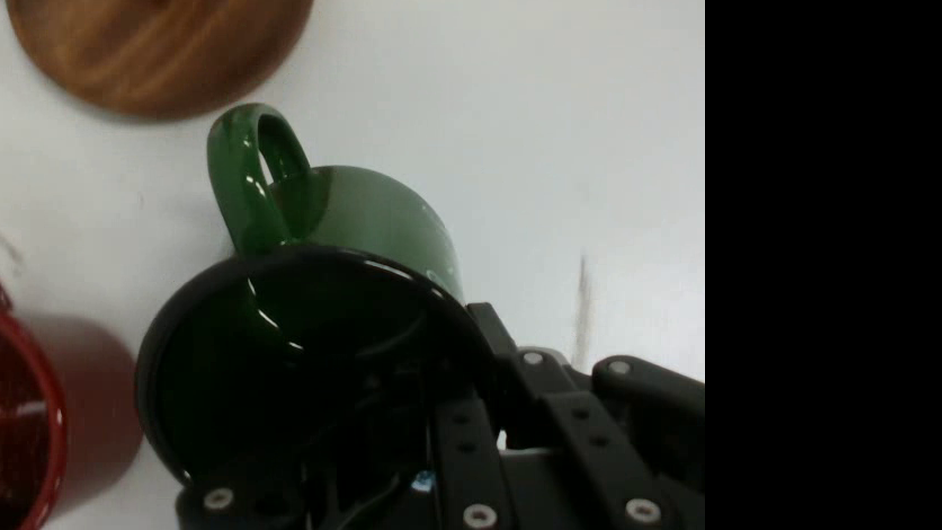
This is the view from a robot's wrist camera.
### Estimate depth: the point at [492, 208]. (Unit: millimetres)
about 302 mm

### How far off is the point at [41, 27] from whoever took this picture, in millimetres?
about 317 mm

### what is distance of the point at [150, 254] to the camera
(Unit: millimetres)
about 310 mm

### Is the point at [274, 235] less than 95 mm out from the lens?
nope

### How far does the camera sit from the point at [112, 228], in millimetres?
about 311 mm

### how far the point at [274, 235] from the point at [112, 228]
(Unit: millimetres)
about 185 mm

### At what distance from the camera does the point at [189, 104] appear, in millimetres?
about 312 mm

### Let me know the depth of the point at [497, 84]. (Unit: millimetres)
about 310 mm

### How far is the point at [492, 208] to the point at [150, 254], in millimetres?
about 155 mm

